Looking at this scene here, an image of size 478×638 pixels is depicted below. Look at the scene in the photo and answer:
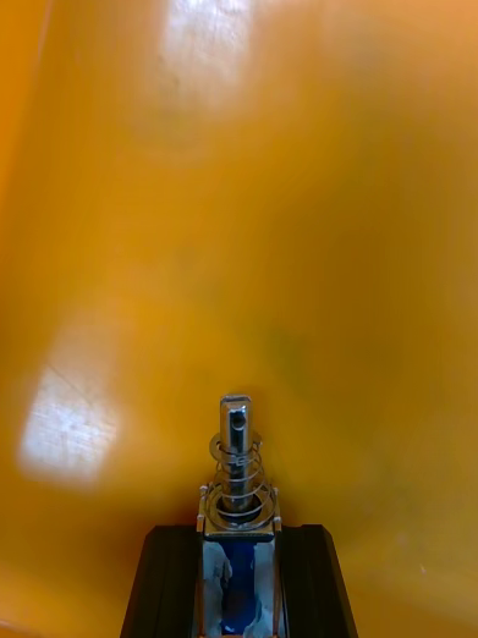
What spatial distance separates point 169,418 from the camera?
0.093 meters

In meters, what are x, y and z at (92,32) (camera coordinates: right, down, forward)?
(-0.021, -0.041, 0.068)

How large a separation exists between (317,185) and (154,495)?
71mm

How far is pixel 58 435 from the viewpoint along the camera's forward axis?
0.316 ft

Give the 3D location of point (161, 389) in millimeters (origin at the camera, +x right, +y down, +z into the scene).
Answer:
(-14, 13, 91)

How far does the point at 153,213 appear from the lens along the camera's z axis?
7.8 centimetres

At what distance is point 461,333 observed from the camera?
0.083 metres

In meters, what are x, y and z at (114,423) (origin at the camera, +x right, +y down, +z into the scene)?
(-0.024, 0.020, 0.094)

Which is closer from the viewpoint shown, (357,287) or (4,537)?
(357,287)

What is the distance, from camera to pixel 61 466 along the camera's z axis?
0.099m

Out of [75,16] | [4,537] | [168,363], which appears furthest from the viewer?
[4,537]

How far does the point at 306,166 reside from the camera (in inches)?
2.90

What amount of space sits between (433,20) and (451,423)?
0.068 m

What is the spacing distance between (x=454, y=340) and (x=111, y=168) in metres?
0.064

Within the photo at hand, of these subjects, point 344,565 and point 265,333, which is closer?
point 265,333

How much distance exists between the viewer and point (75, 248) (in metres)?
0.081

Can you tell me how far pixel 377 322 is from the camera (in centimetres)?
8.3

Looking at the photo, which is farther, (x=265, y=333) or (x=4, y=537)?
(x=4, y=537)

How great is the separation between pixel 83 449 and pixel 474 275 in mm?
80

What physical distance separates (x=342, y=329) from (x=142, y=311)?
0.116 ft

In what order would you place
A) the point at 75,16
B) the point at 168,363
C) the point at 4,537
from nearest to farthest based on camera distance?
1. the point at 75,16
2. the point at 168,363
3. the point at 4,537

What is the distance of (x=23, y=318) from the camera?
86mm
